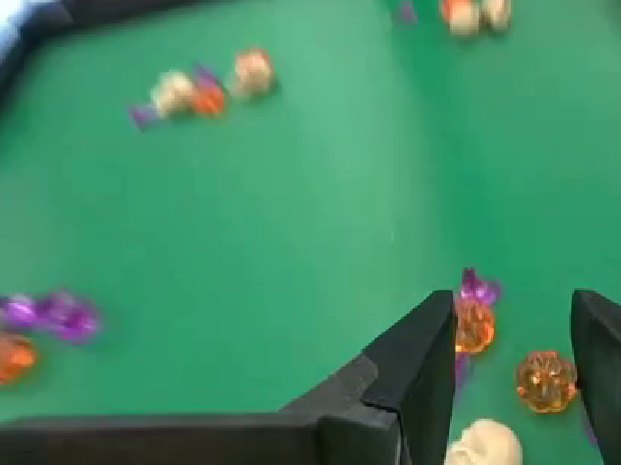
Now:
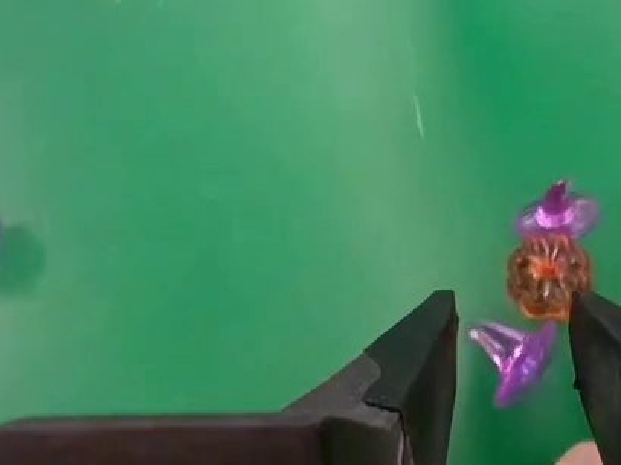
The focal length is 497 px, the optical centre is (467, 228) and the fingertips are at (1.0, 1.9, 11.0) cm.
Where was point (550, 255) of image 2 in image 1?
[467, 313]
